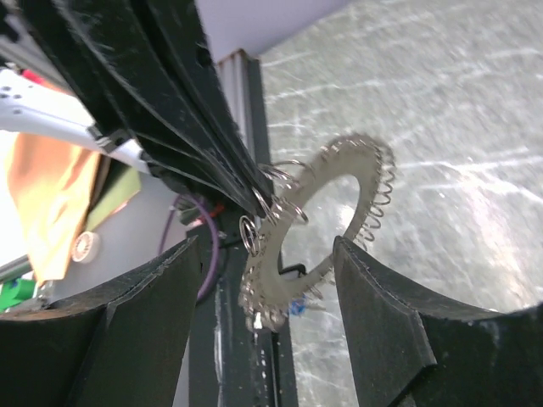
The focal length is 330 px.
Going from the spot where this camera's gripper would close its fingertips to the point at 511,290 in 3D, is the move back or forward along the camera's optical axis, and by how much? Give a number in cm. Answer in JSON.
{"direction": "forward", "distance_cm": 15.1}

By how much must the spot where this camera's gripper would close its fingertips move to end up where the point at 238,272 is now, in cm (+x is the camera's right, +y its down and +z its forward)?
(-4.8, 7.9, 31.2)

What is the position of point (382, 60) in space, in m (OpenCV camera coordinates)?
(0.149, -0.201, 0.473)

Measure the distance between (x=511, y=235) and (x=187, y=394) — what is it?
0.421m

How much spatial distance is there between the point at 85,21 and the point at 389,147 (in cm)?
36.3

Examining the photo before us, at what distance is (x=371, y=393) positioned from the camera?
0.289ft

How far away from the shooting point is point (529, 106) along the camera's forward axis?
35.0cm

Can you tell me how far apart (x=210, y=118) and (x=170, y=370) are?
107mm

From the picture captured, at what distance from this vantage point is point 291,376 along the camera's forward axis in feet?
1.228

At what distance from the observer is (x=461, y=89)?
39.5 centimetres

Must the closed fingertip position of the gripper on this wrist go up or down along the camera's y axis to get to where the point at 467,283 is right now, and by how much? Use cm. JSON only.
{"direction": "down", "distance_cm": 6.1}

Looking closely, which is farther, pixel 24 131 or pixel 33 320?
pixel 24 131

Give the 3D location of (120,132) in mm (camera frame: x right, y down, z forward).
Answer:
(-89, -39, 187)

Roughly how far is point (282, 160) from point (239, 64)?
0.265 m

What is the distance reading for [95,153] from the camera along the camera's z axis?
759 mm

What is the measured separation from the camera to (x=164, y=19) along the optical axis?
13.3 cm

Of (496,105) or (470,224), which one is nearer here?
(470,224)

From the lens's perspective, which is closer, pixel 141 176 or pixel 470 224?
pixel 470 224

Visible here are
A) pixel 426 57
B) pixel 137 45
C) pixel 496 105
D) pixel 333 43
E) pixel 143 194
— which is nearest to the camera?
pixel 137 45

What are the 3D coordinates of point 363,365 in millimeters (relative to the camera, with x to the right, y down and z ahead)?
(25, 47, 96)

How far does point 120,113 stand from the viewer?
0.165 m

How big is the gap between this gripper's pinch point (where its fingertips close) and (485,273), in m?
0.267

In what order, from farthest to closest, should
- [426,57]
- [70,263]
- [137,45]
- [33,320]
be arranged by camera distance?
[70,263], [426,57], [137,45], [33,320]

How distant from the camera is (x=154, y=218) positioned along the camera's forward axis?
59.8cm

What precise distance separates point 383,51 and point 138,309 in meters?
0.500

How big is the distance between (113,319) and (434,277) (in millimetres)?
333

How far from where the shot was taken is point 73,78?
0.144 metres
